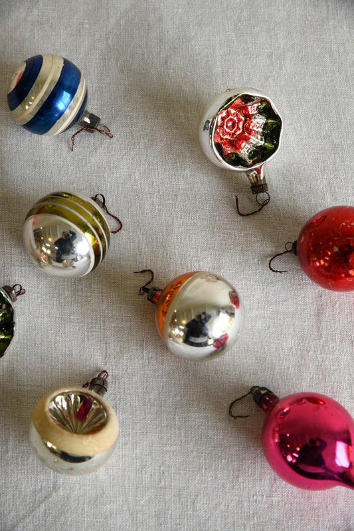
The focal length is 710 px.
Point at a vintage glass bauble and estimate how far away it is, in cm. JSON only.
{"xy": [241, 133], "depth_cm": 45.3}
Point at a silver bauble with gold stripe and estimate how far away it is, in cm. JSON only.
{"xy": [66, 234], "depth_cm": 40.3}
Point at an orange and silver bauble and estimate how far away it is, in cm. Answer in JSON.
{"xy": [198, 315], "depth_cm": 39.5}
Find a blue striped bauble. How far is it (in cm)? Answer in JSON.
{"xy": [47, 94], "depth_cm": 41.7}
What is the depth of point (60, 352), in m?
0.430
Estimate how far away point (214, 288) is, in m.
0.402
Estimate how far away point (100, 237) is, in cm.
41.4
